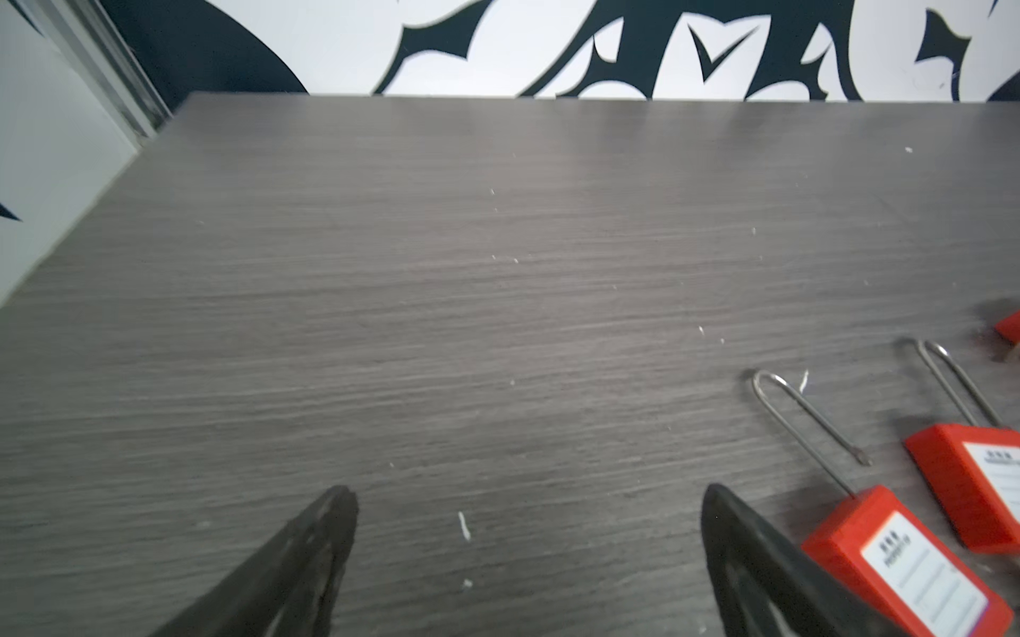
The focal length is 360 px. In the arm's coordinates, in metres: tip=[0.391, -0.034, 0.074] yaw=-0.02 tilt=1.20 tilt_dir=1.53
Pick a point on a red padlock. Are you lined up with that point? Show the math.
Red padlock: at (904, 563)
Where the gripper would land if lowered straight down: (512, 556)
Gap right in the picture ≈ 0.141 m
Gap up in the picture ≈ -0.006 m
Picture right, in the arm's axes = (cos(yaw), sin(yaw)) = (cos(-0.02), sin(-0.02)) = (1.000, -0.020)
Picture up, in the arm's axes = (-sin(yaw), cos(yaw)) = (0.020, 1.000)
Move = gap right × picture right + gap up × picture up = 0.141 × (1.000, -0.020) + (-0.006) × (0.020, 1.000) = (0.141, -0.009) m
Target = tip + move = (0.391, -0.034) + (0.141, -0.009) = (0.532, -0.043) m
Length of the move = √(0.141² + (-0.009)²) = 0.141 m
Lined up (within 0.02 m)? 0.141 ≥ 0.02, so no
